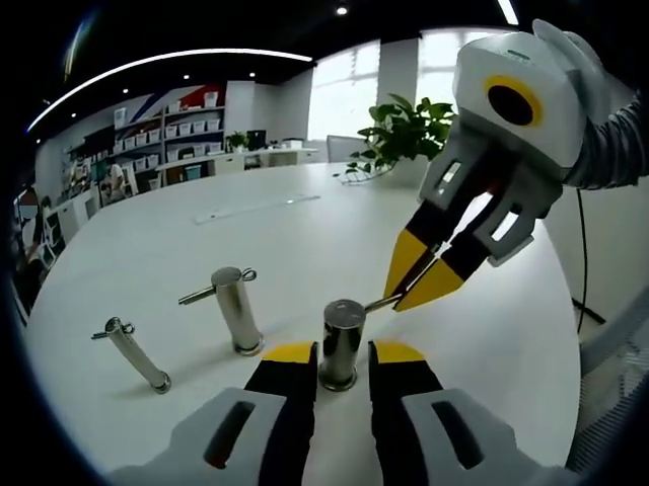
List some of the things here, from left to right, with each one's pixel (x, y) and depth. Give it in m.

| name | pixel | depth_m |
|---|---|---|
| white storage bin | [199, 127] | 3.469 |
| white storage bin | [210, 98] | 3.427 |
| white storage bin | [213, 148] | 3.934 |
| green potted plant | [237, 141] | 2.706 |
| office chair | [339, 148] | 1.539 |
| green potted plant | [404, 138] | 0.648 |

